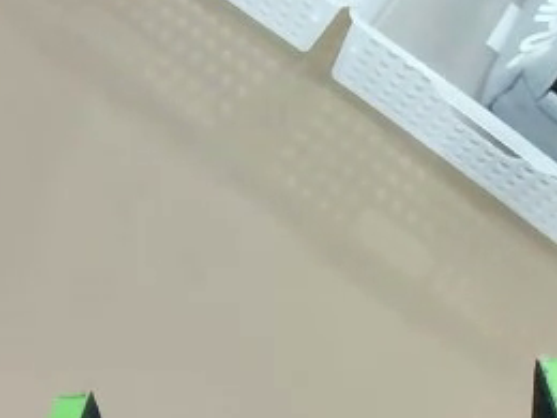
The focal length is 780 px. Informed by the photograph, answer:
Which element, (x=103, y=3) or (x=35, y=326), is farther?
(x=103, y=3)

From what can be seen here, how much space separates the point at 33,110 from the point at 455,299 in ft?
0.909

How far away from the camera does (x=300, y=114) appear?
0.481 m

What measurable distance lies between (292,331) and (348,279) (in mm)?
47

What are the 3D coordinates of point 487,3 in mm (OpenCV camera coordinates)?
(157, -152, 552)

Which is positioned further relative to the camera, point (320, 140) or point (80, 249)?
point (320, 140)

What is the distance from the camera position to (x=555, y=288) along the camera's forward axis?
488 mm

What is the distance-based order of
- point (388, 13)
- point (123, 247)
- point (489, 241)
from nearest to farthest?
1. point (123, 247)
2. point (489, 241)
3. point (388, 13)

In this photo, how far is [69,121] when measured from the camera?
44.2 centimetres

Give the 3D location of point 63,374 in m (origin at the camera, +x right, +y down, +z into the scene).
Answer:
(-0.113, 0.088, 0.394)

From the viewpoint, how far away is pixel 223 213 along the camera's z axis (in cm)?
44.8

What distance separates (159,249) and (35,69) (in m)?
0.134

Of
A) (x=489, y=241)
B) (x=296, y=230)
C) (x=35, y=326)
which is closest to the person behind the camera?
(x=35, y=326)

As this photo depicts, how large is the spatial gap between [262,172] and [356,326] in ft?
0.349

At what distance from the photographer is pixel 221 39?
48.5 centimetres

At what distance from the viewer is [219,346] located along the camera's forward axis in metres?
0.421

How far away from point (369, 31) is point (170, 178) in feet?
0.465

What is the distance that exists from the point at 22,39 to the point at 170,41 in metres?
0.093

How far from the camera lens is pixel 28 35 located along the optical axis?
0.453 m

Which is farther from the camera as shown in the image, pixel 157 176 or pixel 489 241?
pixel 489 241

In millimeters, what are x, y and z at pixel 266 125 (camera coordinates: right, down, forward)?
(-7, -51, 473)

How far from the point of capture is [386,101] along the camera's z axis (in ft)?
1.585

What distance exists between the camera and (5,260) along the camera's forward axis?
0.405 metres
